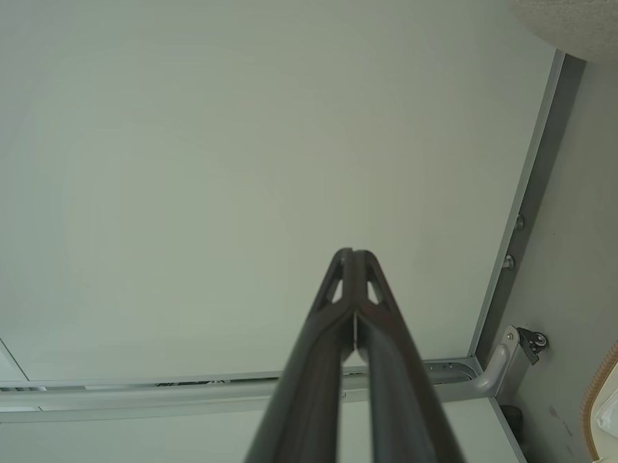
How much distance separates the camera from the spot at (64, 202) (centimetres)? 66.1 centimetres
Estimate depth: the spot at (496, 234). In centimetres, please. 70.8 centimetres
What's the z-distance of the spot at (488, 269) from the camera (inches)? 29.6 inches
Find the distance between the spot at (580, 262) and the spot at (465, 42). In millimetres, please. 442 millimetres
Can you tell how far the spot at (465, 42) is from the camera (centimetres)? 52.8 centimetres
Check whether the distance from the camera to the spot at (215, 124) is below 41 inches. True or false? True
